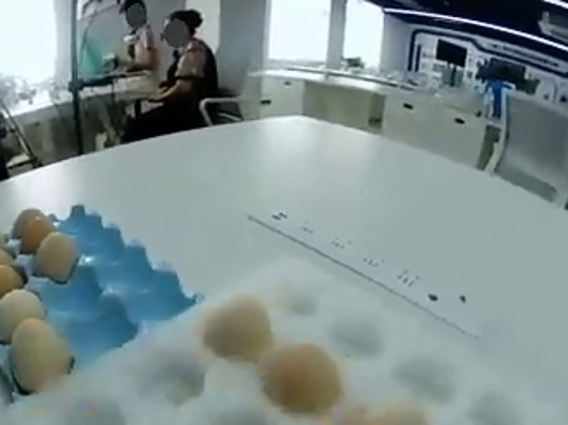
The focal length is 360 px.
Q: Depth of the surface at x=529, y=167 from the viewer, in m? Just the number.
A: 1.49
Q: Which is farther out, the surface at x=451, y=258 or the surface at x=109, y=85?
A: surface at x=109, y=85
Q: The surface at x=216, y=40 further away than the surface at x=293, y=88? Yes or no?
A: Yes
Q: What is the Euclidean distance between the surface at x=109, y=85 and the surface at x=529, y=167, in m? Just the number.
A: 2.23
Q: How far into the scene is the surface at x=503, y=298, counting from the camera, in m? Just the number.
A: 0.31
Q: camera to the surface at x=431, y=350 distance pls
Use m. Just the number.
A: 0.20
